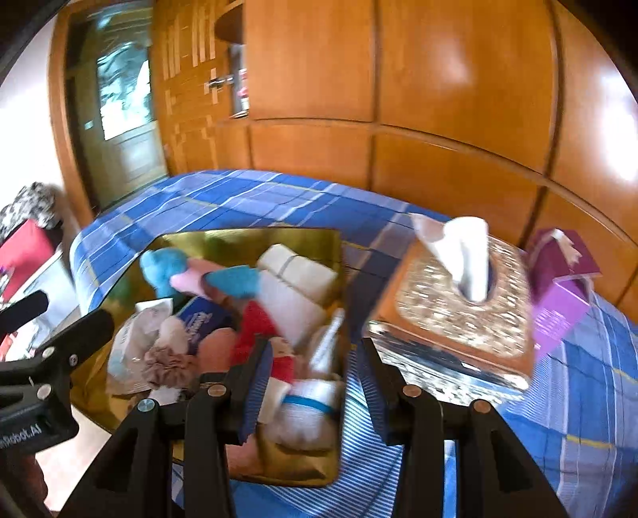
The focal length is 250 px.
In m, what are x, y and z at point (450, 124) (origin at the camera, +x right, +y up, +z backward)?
(0.267, 0.298, -0.353)

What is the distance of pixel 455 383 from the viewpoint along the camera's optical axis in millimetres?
119

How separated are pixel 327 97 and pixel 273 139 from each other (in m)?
0.212

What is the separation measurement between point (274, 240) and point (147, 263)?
6.65 inches

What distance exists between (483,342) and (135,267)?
0.385m

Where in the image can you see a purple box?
[562,286]

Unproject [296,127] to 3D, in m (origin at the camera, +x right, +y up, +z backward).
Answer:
(-0.043, 0.389, -0.546)

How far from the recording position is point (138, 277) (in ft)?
0.924

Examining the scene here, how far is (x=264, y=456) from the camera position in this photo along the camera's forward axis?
0.137 meters

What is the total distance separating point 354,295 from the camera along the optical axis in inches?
11.34

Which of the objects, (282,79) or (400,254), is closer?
(400,254)

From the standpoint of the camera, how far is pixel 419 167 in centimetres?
44.6

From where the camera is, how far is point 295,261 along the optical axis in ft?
0.942

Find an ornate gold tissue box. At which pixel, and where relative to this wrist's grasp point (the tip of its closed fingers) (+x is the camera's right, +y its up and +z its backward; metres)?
(451,314), offset (0.083, 0.014, -0.002)

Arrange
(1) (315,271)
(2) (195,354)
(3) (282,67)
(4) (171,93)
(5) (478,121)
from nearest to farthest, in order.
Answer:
(2) (195,354)
(1) (315,271)
(5) (478,121)
(3) (282,67)
(4) (171,93)

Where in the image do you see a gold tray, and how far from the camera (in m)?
(246, 239), 0.326 m

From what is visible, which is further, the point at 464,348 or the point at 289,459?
the point at 289,459

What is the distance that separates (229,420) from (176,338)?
0.130m

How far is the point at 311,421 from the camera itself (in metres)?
0.144

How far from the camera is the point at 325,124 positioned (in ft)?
1.655
